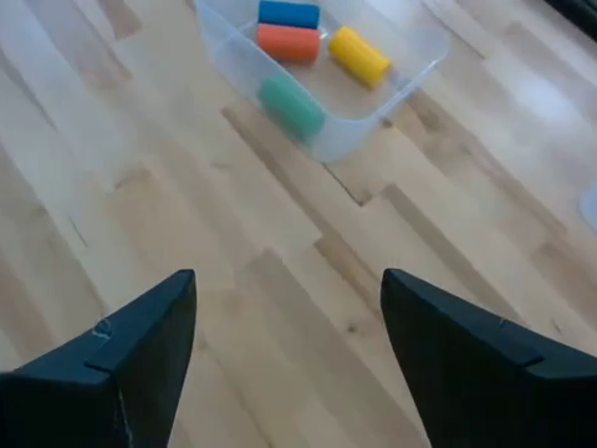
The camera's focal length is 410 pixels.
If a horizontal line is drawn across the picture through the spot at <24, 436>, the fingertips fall above it.
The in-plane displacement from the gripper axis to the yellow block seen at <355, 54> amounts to 0.079m to the right and 0.071m up.
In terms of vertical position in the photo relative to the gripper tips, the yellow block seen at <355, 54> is further up.
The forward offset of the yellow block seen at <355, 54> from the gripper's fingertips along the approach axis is 0.326m.
